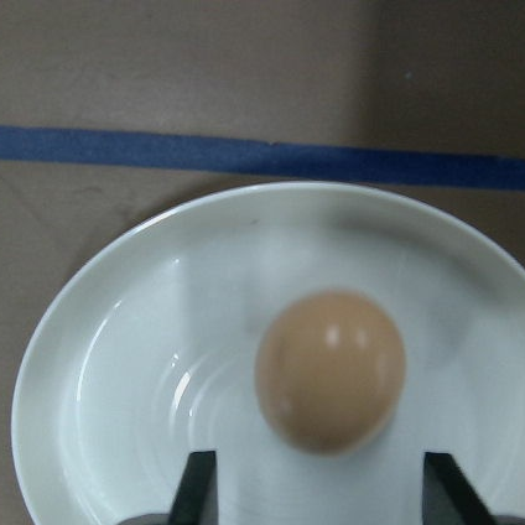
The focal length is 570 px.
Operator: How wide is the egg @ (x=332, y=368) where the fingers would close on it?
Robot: The breadth of the egg @ (x=332, y=368) is about 2.0 in.
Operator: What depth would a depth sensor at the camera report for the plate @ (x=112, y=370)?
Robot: From the lens, the plate @ (x=112, y=370) is about 7.5 in away.
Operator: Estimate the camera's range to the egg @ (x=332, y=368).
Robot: Judging by eye, the egg @ (x=332, y=368) is 7.2 in from the camera.
